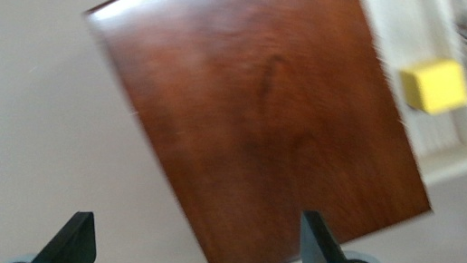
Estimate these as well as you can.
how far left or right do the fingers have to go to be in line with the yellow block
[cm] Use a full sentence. To be in line with the yellow block, the fingertips should slide 25.6 centimetres to the right.
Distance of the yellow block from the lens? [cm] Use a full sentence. The distance from the camera to the yellow block is 39.7 centimetres.
